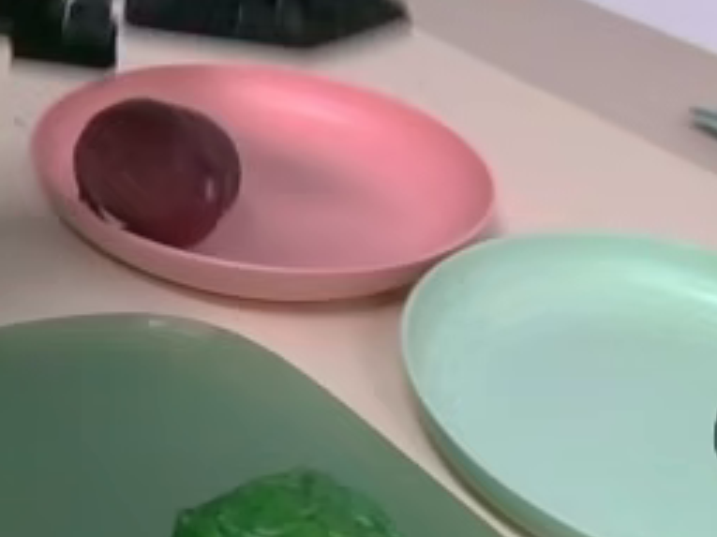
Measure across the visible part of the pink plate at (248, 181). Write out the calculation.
Actual span ≈ 19.1 cm
Edges: (31, 145), (488, 221)
Span in the image = √((488 − 31)² + (221 − 145)²) = 463 px
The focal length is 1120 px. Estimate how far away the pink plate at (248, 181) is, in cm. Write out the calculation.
Distance from the camera = focal length × actual span ÷ span in the image = 1120 × 19.1 ÷ 463 = 46.2 cm
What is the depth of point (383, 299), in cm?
42.5
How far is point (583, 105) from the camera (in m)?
0.630
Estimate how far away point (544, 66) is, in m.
0.678
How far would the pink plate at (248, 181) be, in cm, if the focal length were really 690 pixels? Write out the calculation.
Distance from the camera = focal length × actual span ÷ span in the image = 690 × 19.1 ÷ 463 = 28.5 cm
